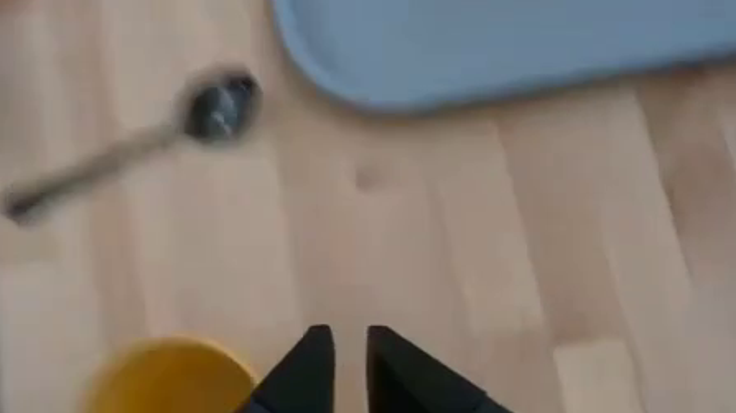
<question>does the gripper's pointing line pass within 50 millimetres of the cup seen at x=177, y=385
(Y/N)</question>
<answer>N.</answer>
<question>I need to line up with the spoon seen at x=216, y=111. How far sideways? (in millimetres) Roughly is fine.</question>
<answer>64 to the left</answer>
<question>Needed: the hand-frame displacement taking the fingertips to the tray seen at x=414, y=40. (in millimetres) Roughly is fine.</question>
<answer>60 to the right, 71 up and 273 forward</answer>
<question>So how far away from us is the spoon seen at x=216, y=111 in this picture? (in millimetres) Roughly is fine. Leave out the unit.</question>
<answer>326</answer>
<question>Ignoring left-right and up-down, how far ahead of the fingers along the tool axis is the cup seen at x=177, y=385? (in millimetres) Roughly is fine. Leave out the unit.</question>
<answer>129</answer>
